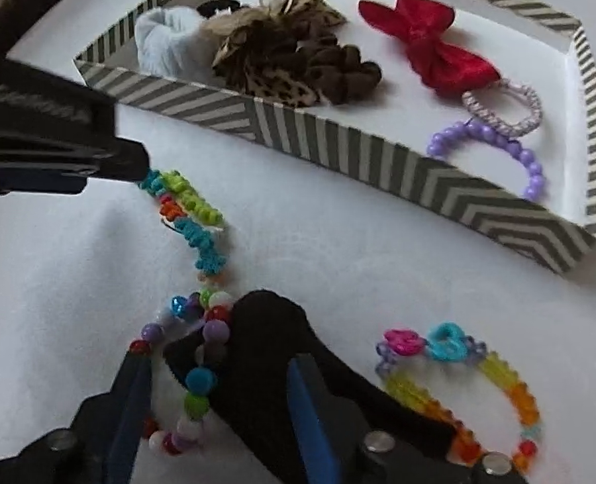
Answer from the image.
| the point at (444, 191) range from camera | 17.6 centimetres. |
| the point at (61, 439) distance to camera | 6.6 centimetres. |
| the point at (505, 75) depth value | 24.7 centimetres. |
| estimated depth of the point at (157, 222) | 20.1 centimetres. |
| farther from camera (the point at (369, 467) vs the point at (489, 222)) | The point at (489, 222). |
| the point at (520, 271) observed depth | 17.7 centimetres. |
